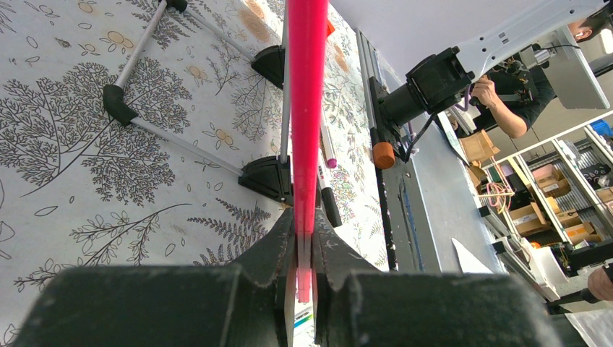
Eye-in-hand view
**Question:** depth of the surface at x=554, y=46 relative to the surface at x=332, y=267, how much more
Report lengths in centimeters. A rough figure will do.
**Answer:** 89

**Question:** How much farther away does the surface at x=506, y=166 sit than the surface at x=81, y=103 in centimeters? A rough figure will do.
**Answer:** 369

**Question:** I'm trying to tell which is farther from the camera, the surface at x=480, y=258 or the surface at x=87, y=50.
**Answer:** surface at x=480, y=258

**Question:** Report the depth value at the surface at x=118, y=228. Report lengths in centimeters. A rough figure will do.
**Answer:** 16

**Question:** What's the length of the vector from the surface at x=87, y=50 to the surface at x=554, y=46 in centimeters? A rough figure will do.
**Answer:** 125

